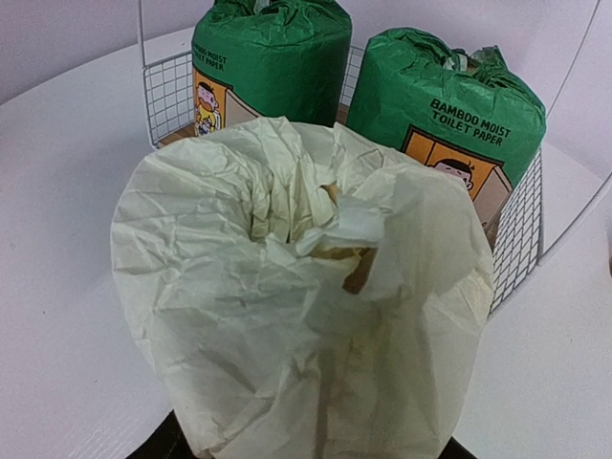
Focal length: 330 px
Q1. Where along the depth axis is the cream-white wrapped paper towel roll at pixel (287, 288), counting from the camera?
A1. 7.8 cm.

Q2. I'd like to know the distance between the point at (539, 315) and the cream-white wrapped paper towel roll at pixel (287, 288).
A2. 23.6 cm.

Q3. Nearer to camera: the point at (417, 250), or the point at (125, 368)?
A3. The point at (417, 250).

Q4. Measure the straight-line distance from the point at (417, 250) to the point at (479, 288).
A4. 2.1 cm.

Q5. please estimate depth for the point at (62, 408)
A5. 12.8 cm.

